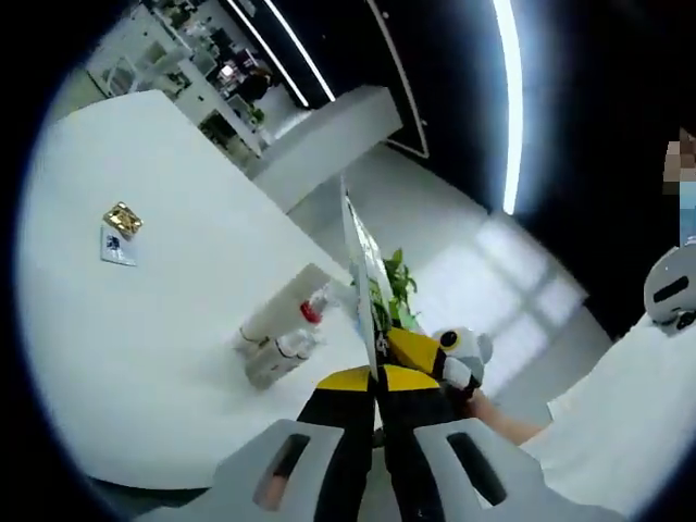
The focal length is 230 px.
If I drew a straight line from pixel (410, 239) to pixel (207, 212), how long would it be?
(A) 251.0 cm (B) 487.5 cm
A
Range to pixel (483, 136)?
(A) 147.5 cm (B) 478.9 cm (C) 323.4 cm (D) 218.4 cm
D
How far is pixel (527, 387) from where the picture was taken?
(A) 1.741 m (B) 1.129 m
A
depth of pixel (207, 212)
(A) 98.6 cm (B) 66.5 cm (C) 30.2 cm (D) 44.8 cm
D
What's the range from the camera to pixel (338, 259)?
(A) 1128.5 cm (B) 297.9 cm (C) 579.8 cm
B
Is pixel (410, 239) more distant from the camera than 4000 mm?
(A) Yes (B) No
B
